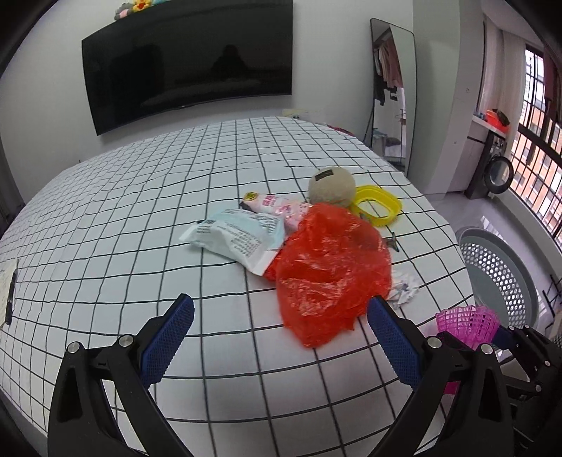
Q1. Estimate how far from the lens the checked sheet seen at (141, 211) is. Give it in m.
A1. ~0.290 meters

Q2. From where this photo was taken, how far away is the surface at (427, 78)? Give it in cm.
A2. ~102.7 centimeters

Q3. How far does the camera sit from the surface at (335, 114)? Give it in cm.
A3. ~138.2 centimeters

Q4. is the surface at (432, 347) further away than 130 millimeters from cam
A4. nope

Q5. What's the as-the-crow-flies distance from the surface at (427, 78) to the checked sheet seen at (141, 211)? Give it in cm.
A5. ~193.5 centimeters

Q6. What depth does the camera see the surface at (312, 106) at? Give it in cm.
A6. ~132.3 centimeters

